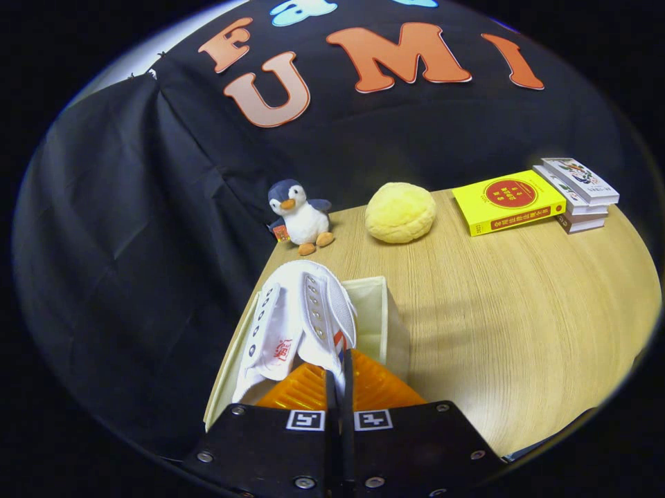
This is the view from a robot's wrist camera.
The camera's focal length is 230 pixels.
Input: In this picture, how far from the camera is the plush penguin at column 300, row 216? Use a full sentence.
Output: In camera coordinates, the plush penguin at column 300, row 216 has a depth of 0.576m.
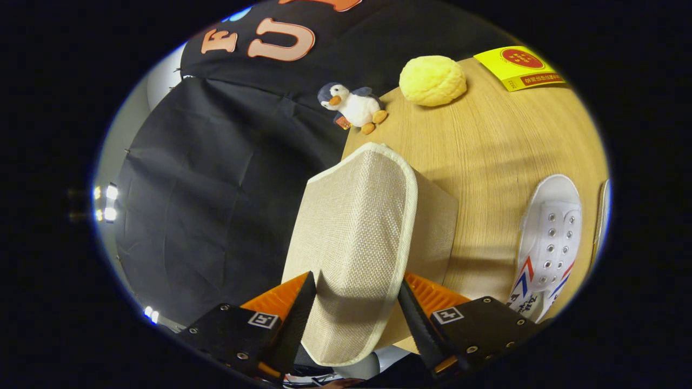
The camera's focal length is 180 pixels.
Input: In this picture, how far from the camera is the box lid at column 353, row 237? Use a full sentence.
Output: In camera coordinates, the box lid at column 353, row 237 has a depth of 0.117m.
